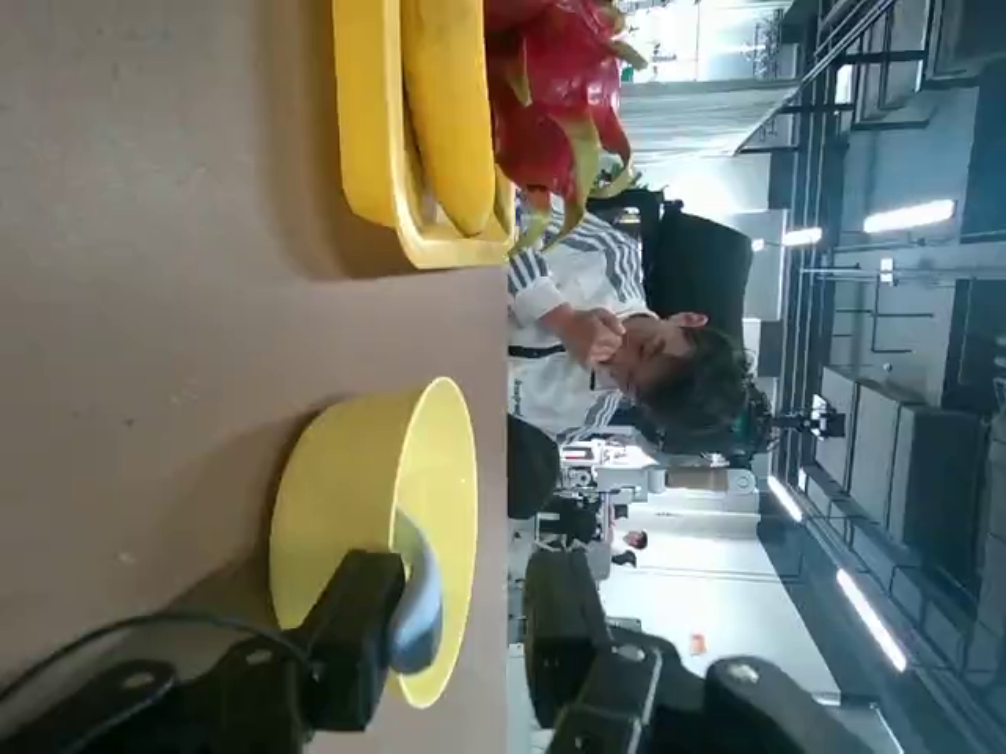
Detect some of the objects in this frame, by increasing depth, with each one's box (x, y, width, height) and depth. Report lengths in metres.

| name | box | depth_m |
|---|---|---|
| yellow bowl | [270, 377, 208, 331] | 0.187 |
| yellow bowl | [333, 0, 183, 269] | 0.225 |
| yellow banana | [401, 0, 94, 236] | 0.274 |
| red dragon fruit | [486, 0, 160, 247] | 0.330 |
| black office chair | [508, 415, 53, 105] | 0.723 |
| black office chair | [643, 207, 110, 139] | 1.211 |
| white curtain | [619, 80, 178, 94] | 5.933 |

